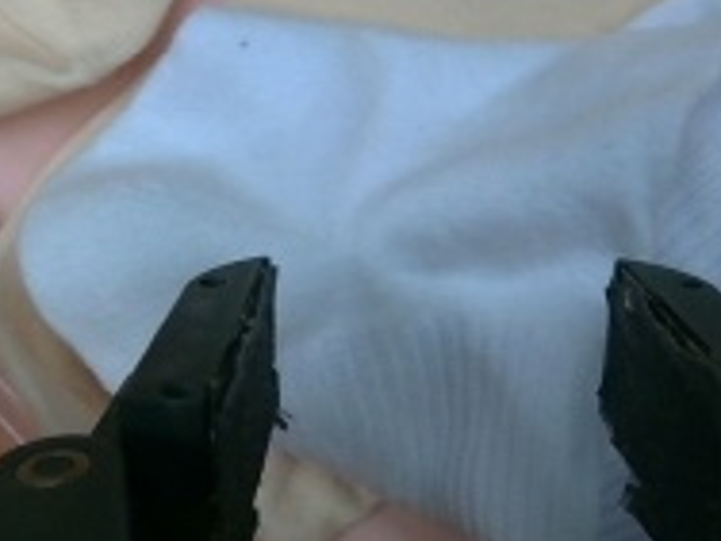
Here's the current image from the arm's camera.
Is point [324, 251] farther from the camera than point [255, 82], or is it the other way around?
Point [255, 82].
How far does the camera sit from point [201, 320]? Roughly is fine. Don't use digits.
Eight centimetres.
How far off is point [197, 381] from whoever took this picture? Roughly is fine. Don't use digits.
Seven centimetres.
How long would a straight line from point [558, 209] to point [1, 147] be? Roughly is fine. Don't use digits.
Ten centimetres.
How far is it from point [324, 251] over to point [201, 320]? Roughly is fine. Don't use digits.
Three centimetres.
